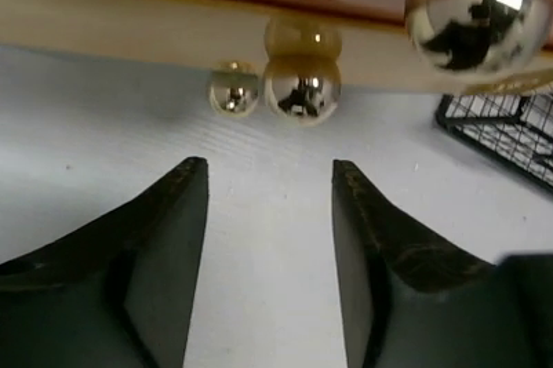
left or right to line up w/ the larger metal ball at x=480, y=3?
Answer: Right
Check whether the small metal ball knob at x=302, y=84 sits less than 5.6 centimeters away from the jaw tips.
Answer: Yes
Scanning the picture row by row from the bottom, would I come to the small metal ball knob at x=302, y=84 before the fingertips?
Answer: No
